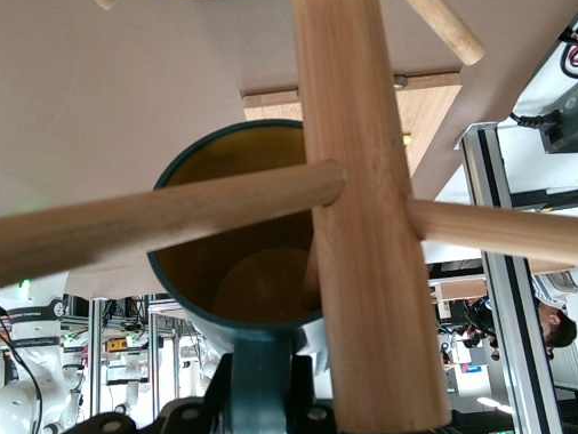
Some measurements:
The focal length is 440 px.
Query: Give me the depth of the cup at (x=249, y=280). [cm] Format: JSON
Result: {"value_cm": 20.2}
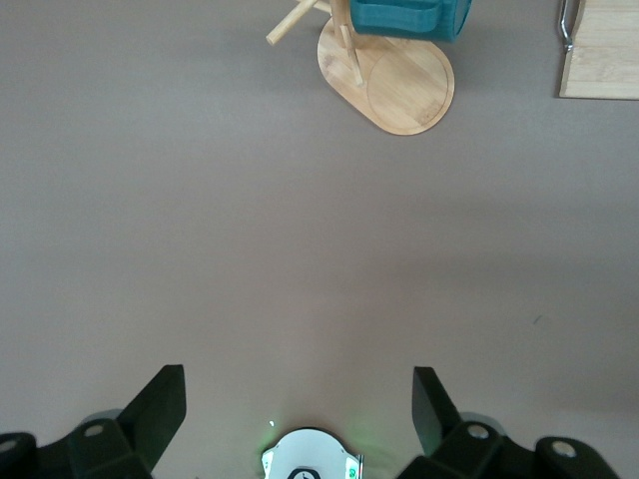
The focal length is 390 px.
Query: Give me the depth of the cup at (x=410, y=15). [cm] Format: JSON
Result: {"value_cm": 32.5}
